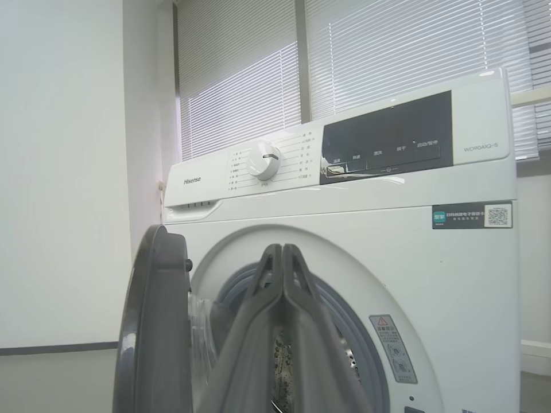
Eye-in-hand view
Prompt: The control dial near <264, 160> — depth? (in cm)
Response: around 44.8 cm

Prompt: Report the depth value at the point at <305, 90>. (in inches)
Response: around 64.7 in

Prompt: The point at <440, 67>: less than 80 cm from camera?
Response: no

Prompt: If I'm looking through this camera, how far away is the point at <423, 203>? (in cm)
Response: around 30.0 cm

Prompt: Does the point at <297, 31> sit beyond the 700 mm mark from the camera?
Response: yes

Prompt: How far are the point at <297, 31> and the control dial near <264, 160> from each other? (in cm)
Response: around 166.7 cm

